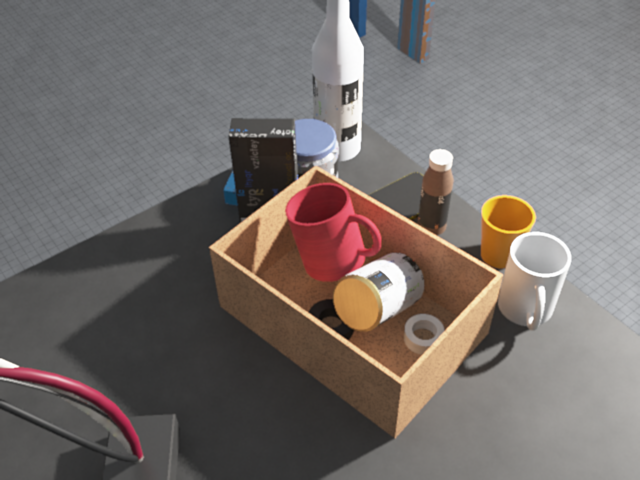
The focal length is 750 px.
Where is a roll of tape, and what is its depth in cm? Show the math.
Location: (419, 324)
Opposite edges: (407, 346), (434, 318)
Span in pixels = √((434 - 407)² + (346 - 318)²) = 39 px
Real span ≈ 5.3 cm
Distance = focal length × real span / span in pixels = 750 × 5.3 / 39 = 101.9 cm
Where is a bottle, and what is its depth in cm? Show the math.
Location: (436, 193)
Opposite edges: (421, 190), (450, 194)
Span in pixels = √((450 - 421)² + (194 - 190)²) = 29 px
Real span ≈ 4.2 cm
Distance = focal length × real span / span in pixels = 750 × 4.2 / 29 = 108.6 cm
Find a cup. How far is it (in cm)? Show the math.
Location: (505, 219)
Opposite edges: (481, 232), (528, 232)
Span in pixels = 528 - 481 = 47 px
Real span ≈ 6.3 cm
Distance = focal length × real span / span in pixels = 750 × 6.3 / 47 = 100.5 cm
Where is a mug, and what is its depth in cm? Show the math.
Location: (533, 286)
Opposite edges: (516, 323), (547, 235)
Span in pixels = √((547 - 516)² + (323 - 235)²) = 93 px
Real span ≈ 12.4 cm
Distance = focal length × real span / span in pixels = 750 × 12.4 / 93 = 100.0 cm
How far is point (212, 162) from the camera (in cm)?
259.4
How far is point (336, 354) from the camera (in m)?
0.865
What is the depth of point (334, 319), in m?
1.002
